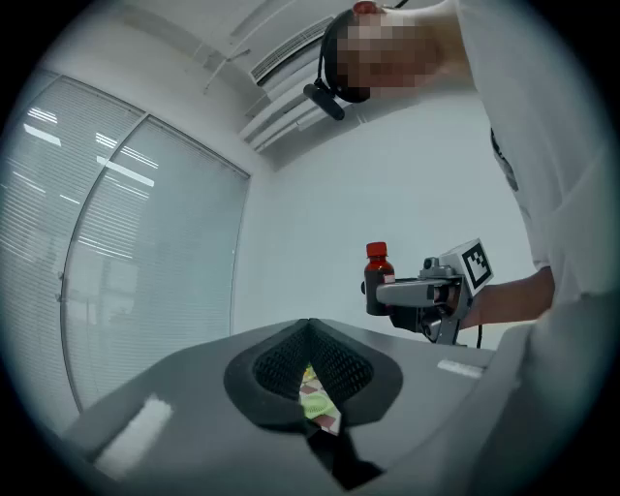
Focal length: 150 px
Prompt: depth of pixel <257, 261>
Response: 1.220 metres

Prompt: Is pixel <286, 302> more in the foreground than pixel <405, 195>? True or false?
Response: False

Prompt: how far away is pixel <305, 229> from the camera in this shot
Response: 1.127 metres

Prompt: Determine the distance from pixel <257, 261> to pixel <286, 302>.
Response: 0.441 metres

Prompt: Estimate the camera's range to pixel <292, 228>.
Response: 1.207 metres

Prompt: What's the z-distance of pixel <303, 209> from the camera?
Response: 1.190 metres

